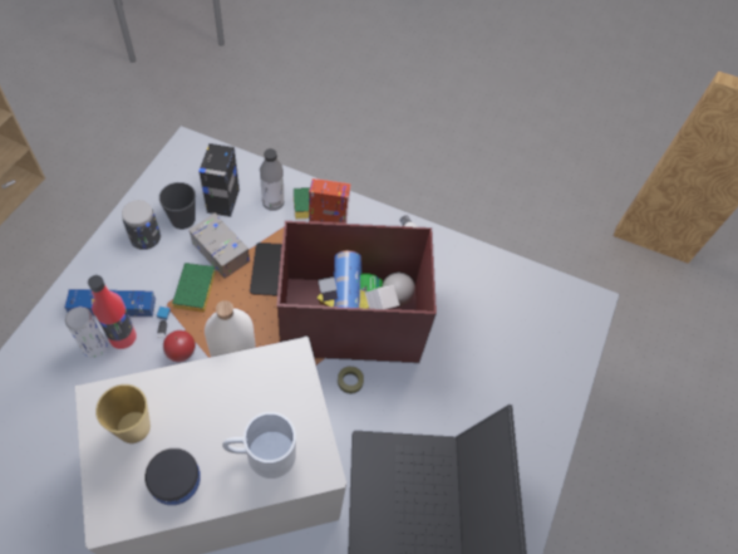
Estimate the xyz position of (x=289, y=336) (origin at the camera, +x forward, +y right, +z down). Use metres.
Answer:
(1.369, -0.162, 0.120)

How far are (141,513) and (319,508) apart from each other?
300 mm

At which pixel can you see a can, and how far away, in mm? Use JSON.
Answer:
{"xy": [172, 476], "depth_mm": 1032}

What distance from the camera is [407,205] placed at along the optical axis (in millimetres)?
2502

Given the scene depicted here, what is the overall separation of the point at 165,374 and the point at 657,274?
1.852 metres

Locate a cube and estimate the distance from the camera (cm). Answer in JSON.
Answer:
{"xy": [382, 298], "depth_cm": 136.9}

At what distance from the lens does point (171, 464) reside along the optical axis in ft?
3.418

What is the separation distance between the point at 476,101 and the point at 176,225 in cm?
162.5

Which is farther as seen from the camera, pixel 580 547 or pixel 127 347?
pixel 580 547

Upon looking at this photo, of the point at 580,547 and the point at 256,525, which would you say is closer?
the point at 256,525

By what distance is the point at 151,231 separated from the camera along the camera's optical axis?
4.995 feet

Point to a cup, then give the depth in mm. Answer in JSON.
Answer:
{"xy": [178, 200], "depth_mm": 1610}

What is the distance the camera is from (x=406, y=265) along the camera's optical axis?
4.935 feet

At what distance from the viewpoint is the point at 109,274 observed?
1.526 meters

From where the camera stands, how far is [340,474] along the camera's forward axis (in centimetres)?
109.3

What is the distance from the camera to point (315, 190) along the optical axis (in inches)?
57.86

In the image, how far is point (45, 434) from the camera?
1316 mm

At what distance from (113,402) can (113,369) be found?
0.361 meters

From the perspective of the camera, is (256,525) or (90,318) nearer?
(256,525)

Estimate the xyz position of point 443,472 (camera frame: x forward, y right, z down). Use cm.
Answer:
(133.7, 14.5, 38.3)

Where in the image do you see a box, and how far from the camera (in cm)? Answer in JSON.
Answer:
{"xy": [220, 180], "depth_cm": 152.4}
